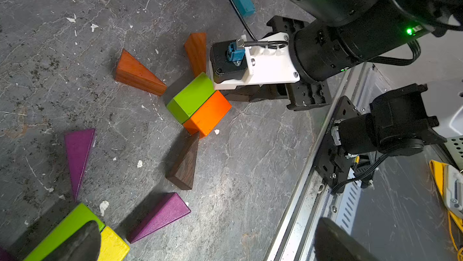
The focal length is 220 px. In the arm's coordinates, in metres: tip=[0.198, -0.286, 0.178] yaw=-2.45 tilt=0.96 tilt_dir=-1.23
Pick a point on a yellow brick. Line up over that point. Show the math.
Yellow brick: at (114, 248)
Spot straight below the gripper: (144, 223)
Error right in the image ~ -0.025 m
Error up in the image ~ -0.019 m
Image right, in the arm's axes = (cos(yaw), sin(yaw)) = (cos(-2.45), sin(-2.45)) = (-0.770, -0.638)
Image up, in the arm's axes = (-sin(yaw), cos(yaw)) = (0.638, -0.770)
Move = error right * image right + error up * image up = -0.025 * (-0.770, -0.638) + (-0.019) * (0.638, -0.770) = (0.007, 0.031) m
Target = tip + move = (0.198, -0.286) + (0.007, 0.031) = (0.205, -0.255) m
Distance to move = sqrt(0.007**2 + 0.031**2) = 0.032 m
Lined up to begin with (within 0.02 m)? 0.032 >= 0.02, so no
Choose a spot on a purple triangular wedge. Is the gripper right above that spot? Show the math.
Purple triangular wedge: at (170, 209)
Spot straight below the gripper: (144, 223)
Error right in the image ~ 0.024 m
Error up in the image ~ 0.010 m
Image right, in the arm's axes = (cos(yaw), sin(yaw)) = (cos(-2.45), sin(-2.45)) = (-0.770, -0.638)
Image up, in the arm's axes = (-sin(yaw), cos(yaw)) = (0.638, -0.770)
Move = error right * image right + error up * image up = 0.024 * (-0.770, -0.638) + 0.010 * (0.638, -0.770) = (-0.012, -0.023) m
Target = tip + move = (0.198, -0.286) + (-0.012, -0.023) = (0.186, -0.309) m
Distance to move = sqrt((-0.012)**2 + (-0.023)**2) = 0.026 m
Lined up (within 0.02 m)? 0.026 >= 0.02, so no
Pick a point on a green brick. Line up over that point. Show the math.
Green brick: at (188, 101)
Spot straight below the gripper: (144, 223)
Error right in the image ~ 0.037 m
Error up in the image ~ 0.125 m
Image right, in the arm's axes = (cos(yaw), sin(yaw)) = (cos(-2.45), sin(-2.45)) = (-0.770, -0.638)
Image up, in the arm's axes = (-sin(yaw), cos(yaw)) = (0.638, -0.770)
Move = error right * image right + error up * image up = 0.037 * (-0.770, -0.638) + 0.125 * (0.638, -0.770) = (0.051, -0.120) m
Target = tip + move = (0.198, -0.286) + (0.051, -0.120) = (0.249, -0.406) m
Distance to move = sqrt(0.051**2 + (-0.120)**2) = 0.130 m
Lined up to begin with (within 0.02 m)? 0.130 >= 0.02, so no
